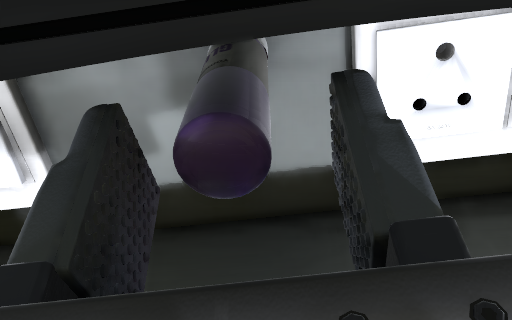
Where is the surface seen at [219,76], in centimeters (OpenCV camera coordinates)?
(-1.1, -2.4, 12.7)

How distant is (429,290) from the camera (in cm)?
6.2

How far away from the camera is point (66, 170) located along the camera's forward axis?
0.335ft

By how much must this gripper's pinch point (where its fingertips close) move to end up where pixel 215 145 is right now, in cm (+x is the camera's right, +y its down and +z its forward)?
(-0.4, 0.3, -2.5)

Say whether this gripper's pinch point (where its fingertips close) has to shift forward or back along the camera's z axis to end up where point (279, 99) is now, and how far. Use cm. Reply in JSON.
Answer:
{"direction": "forward", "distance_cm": 7.3}

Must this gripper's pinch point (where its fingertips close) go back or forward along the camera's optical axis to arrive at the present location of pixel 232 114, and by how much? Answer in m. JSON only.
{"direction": "back", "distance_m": 0.026}

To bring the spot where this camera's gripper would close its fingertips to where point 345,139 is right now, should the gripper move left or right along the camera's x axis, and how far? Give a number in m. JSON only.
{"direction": "right", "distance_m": 0.027}

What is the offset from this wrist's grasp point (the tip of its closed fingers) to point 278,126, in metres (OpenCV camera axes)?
(0.017, -0.010, 0.080)

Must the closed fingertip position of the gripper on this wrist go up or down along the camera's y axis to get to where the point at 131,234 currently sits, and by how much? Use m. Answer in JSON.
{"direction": "down", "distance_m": 0.026}

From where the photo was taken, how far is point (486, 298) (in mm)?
60

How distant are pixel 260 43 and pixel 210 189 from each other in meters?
0.08

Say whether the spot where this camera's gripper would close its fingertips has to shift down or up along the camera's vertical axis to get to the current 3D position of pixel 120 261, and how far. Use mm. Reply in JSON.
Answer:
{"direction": "down", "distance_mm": 31}

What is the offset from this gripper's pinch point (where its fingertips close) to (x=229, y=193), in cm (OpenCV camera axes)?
(-0.1, 1.5, -1.8)

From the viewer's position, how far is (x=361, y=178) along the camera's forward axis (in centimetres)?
8.8

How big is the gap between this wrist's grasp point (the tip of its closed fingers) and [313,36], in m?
0.08

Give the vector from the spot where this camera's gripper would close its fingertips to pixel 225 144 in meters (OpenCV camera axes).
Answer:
(-0.001, 0.003, -0.025)

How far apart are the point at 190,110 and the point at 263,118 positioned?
0.02m

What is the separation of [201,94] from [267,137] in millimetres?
24

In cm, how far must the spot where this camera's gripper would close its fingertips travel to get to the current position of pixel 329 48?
8.3

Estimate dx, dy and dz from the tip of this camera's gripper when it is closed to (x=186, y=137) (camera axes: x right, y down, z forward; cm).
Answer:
(-1.1, 0.1, -2.5)
